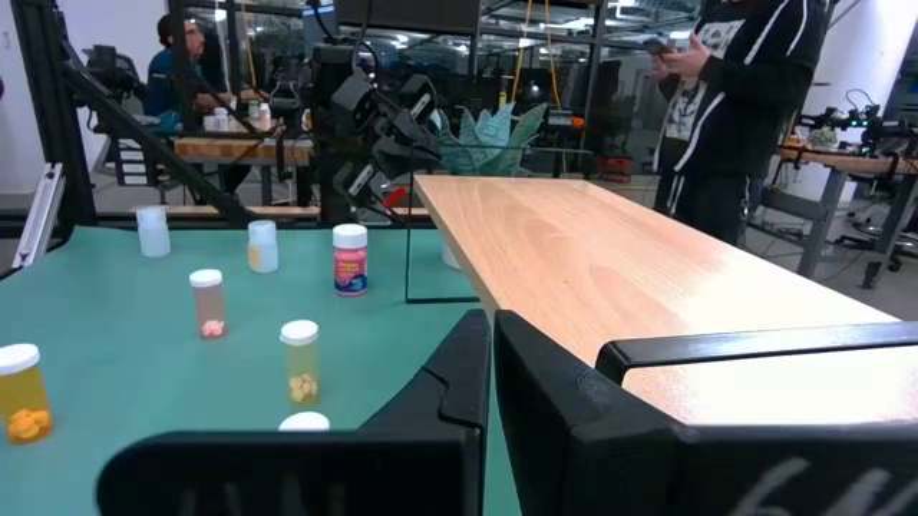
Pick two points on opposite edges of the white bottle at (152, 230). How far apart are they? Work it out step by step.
Actual size: about 6.5 cm
Endpoints: (149, 206), (156, 256)
Size in the image = sqrt((156 - 149)^2 + (256 - 206)^2) = 50 px
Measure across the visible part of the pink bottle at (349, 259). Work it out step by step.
Actual size: about 8.3 cm
Endpoints: (349, 224), (349, 295)
Size in the image = 295 - 224 = 71 px
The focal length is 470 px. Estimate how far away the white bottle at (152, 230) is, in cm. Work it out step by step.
Distance = focal length * actual size / size in the image = 470 * 6.5 / 50 = 61.1 cm
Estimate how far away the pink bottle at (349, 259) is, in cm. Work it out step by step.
Distance = focal length * actual size / size in the image = 470 * 8.3 / 71 = 54.9 cm
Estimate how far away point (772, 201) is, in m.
3.141
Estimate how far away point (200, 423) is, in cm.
33.2
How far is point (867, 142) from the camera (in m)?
3.198
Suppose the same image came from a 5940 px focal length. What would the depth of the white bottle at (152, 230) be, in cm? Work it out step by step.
Distance = focal length * actual size / size in the image = 5940 * 6.5 / 50 = 772.2 cm
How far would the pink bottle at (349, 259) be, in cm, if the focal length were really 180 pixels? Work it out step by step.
Distance = focal length * actual size / size in the image = 180 * 8.3 / 71 = 21.0 cm
